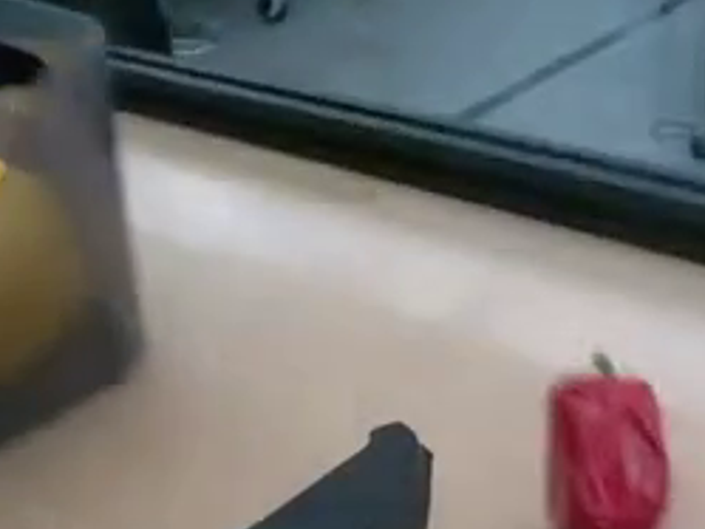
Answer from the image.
Input: Work out how far point column 60, row 250 is from the camera's viewpoint.
Output: Roughly 0.229 m
Input: How far from the camera would you say point column 632, row 55 is?
Output: Roughly 2.996 m
Input: How far away from the viewer does point column 239, row 52 sit?
Output: Roughly 3.318 m
Input: What's the length of the vector from point column 460, row 301 to point column 111, row 261?
Output: Roughly 0.090 m
